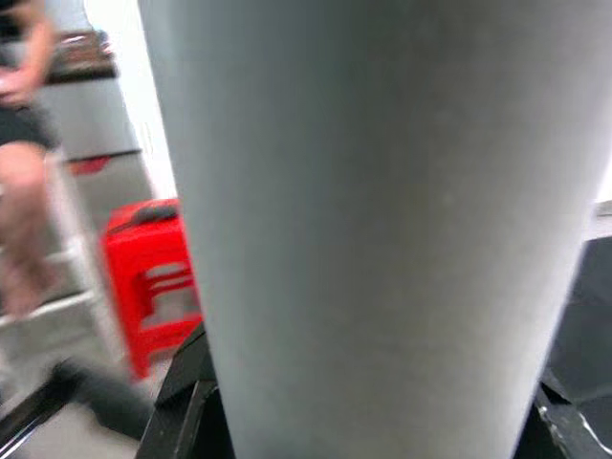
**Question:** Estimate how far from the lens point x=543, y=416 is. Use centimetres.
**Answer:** Roughly 6.2 cm

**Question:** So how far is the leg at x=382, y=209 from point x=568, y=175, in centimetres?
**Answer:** Roughly 2.1 cm

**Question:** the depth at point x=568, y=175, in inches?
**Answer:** Roughly 1.6 in

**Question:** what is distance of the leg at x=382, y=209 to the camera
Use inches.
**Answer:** Roughly 1.6 in

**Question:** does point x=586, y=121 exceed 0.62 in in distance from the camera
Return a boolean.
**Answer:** True

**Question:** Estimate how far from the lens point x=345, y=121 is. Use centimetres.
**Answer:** Roughly 3.7 cm

